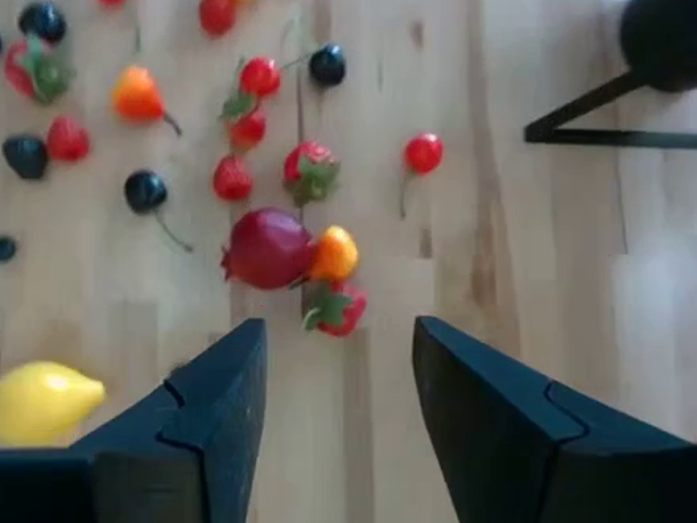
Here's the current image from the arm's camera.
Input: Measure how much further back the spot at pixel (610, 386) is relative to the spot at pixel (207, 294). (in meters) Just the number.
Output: 0.059
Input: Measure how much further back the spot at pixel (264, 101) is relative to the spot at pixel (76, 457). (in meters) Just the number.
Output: 0.292
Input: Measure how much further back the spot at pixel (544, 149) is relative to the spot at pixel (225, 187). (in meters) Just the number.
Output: 0.069
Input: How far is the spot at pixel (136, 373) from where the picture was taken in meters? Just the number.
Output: 0.295
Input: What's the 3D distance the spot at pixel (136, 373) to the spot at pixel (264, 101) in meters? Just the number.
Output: 0.185
